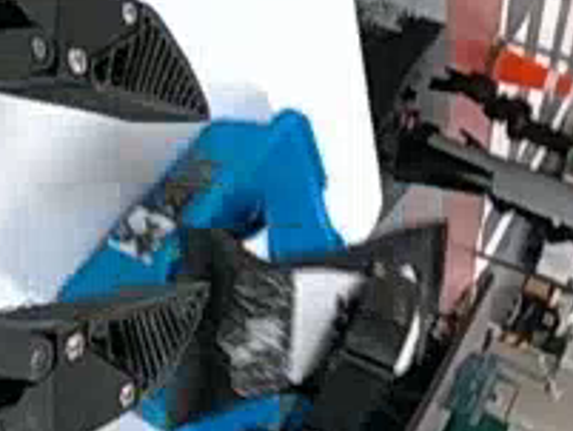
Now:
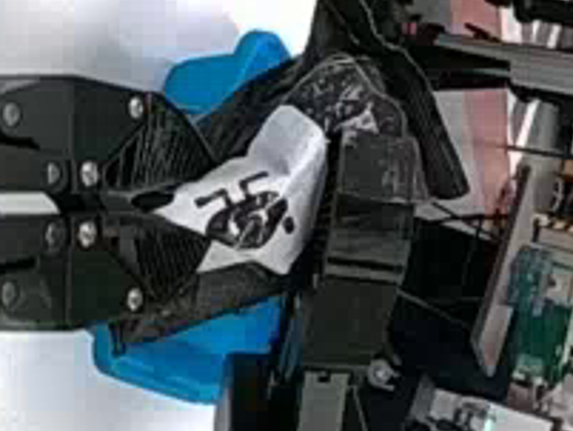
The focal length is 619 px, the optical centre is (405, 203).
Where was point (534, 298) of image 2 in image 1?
[473, 407]
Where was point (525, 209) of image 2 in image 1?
[481, 317]
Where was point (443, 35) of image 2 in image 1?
[437, 136]
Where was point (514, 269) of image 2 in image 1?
[459, 374]
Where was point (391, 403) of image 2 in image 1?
out of view
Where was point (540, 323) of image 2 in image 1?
out of view
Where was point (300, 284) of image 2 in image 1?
moved
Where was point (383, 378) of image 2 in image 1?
out of view
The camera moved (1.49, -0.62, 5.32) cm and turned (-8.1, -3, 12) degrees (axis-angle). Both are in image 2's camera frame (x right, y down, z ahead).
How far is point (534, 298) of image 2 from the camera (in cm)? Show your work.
Match in image 1: (473, 407)
Lens distortion: small
Without the rotation = (473, 407) rotated by (8.1, 3, -12) degrees = (534, 294)
Disparity in y = 294 − 298 = -4 px, too small to triangulate
Depth ≈ 264.5 cm
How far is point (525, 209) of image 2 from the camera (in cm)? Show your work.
Match in image 1: (481, 317)
Lens distortion: small
Without the rotation = (481, 317) rotated by (8.1, 3, -12) degrees = (526, 208)
Disparity in x = 526 − 525 = 1 px, too small to triangulate
Depth ≈ 263.4 cm
